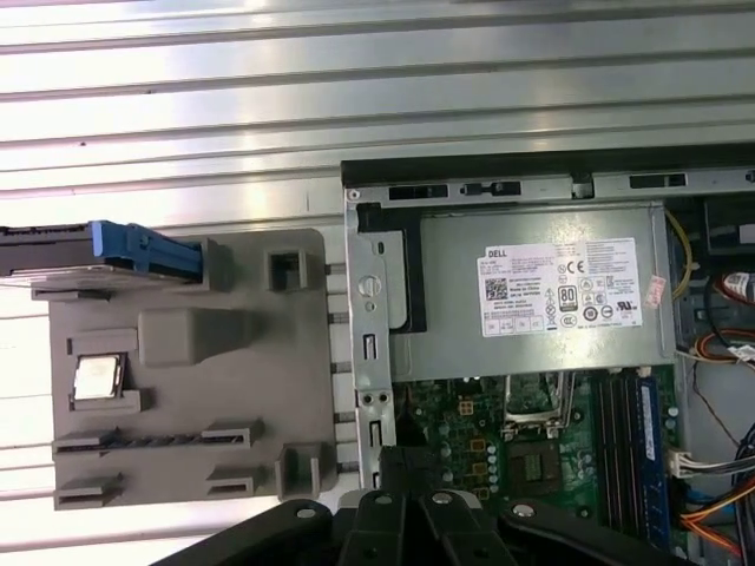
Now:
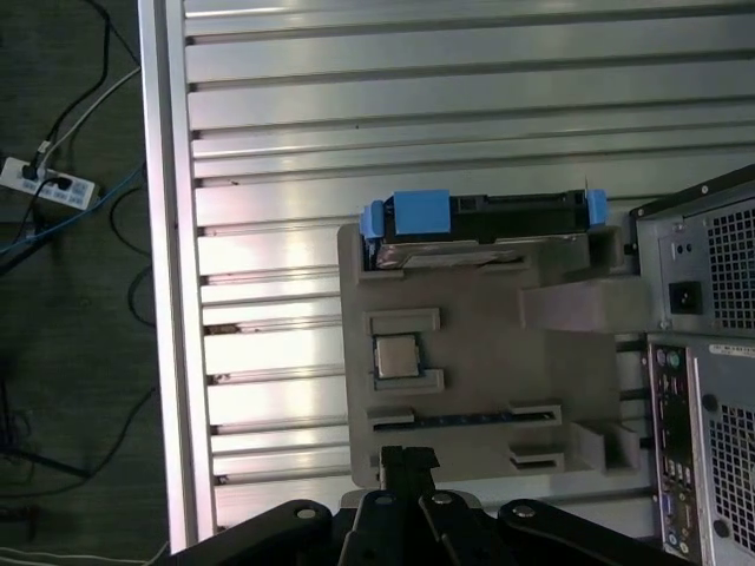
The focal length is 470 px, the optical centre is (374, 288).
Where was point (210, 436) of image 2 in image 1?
out of view
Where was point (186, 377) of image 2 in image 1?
out of view
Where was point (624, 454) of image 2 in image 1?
[309, 480]
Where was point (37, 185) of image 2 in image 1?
out of view
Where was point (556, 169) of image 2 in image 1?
[276, 187]
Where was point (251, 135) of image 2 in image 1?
out of view
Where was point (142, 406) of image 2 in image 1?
hidden
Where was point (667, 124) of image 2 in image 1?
[394, 141]
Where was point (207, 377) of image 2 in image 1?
out of view
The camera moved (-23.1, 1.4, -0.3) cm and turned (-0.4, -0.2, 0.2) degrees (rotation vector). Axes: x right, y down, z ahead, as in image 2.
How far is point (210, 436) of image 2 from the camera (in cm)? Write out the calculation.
Match in image 1: out of view, so can't triangulate
Estimated depth ~ 37.3 cm
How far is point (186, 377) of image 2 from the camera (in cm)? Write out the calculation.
Match in image 1: out of view, so can't triangulate
Estimated depth ~ 37.6 cm
